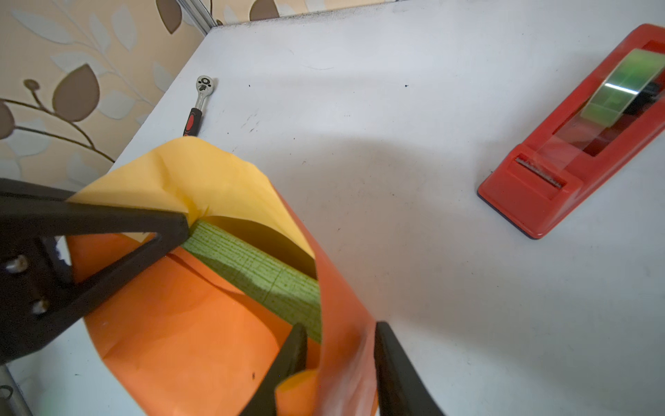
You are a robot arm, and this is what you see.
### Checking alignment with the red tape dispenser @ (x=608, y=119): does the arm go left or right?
Right, no doubt.

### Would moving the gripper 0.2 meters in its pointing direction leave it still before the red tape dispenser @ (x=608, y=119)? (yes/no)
No.

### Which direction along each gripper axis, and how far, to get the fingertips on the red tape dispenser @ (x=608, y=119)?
The gripper should go 0.187 meters right, 0.064 meters up and 0.103 meters forward.

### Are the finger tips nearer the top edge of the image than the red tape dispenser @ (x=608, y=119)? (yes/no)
No.

